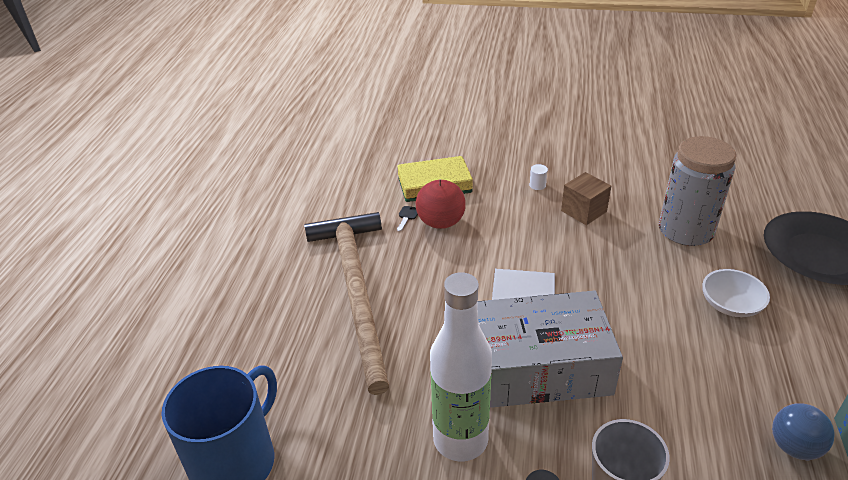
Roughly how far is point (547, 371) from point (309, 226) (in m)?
0.423

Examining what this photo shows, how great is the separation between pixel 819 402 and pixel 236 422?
65.1 cm

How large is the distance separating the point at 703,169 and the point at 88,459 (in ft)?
2.660

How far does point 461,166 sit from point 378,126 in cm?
22.6

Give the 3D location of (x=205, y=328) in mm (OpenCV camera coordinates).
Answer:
(-281, 114, 905)

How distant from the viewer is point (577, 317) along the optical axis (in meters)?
0.807

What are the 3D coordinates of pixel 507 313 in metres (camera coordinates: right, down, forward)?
(0.097, 0.085, 0.816)

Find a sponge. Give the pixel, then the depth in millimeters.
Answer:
[432, 171], 1112 millimeters

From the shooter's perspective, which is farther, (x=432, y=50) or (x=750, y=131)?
(x=432, y=50)

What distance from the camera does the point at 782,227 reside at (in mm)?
1003

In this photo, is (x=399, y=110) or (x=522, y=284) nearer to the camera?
(x=522, y=284)

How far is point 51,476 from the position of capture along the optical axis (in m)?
0.748

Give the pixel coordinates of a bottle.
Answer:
(461,374)

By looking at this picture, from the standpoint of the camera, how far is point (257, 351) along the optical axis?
2.862ft

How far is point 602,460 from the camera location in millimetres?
699

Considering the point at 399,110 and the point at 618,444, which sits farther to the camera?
the point at 399,110

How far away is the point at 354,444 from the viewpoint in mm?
766

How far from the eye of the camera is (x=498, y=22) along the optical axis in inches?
63.20

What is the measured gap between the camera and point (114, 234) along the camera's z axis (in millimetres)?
1058
